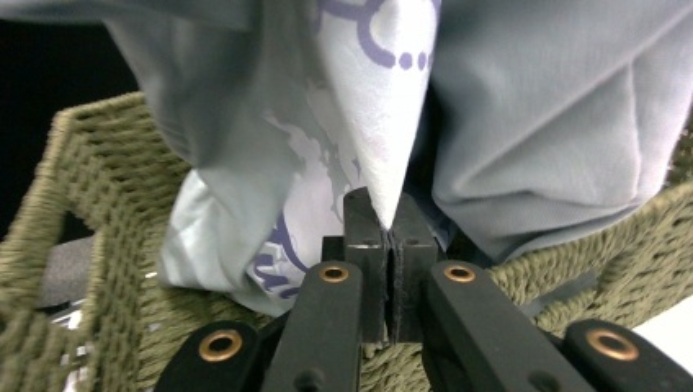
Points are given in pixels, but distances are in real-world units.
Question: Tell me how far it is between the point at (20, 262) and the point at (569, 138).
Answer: Roughly 21.0cm

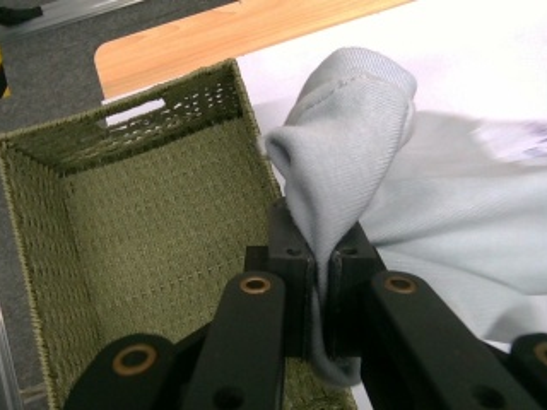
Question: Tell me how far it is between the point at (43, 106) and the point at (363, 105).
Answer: Roughly 133.3cm

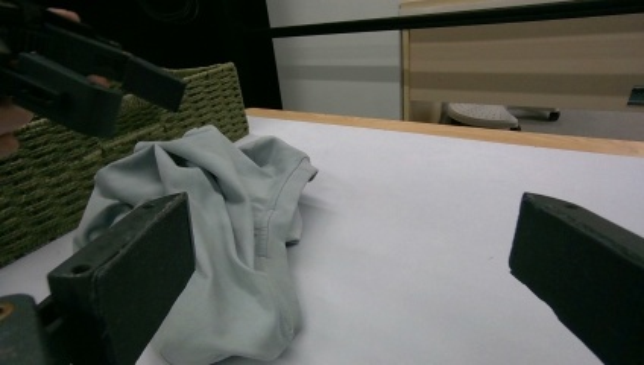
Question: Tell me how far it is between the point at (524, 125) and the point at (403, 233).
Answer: Roughly 196.4cm

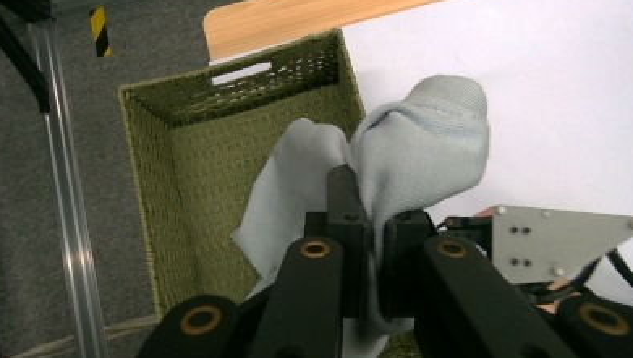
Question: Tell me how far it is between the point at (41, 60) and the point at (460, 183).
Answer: Roughly 153.4cm

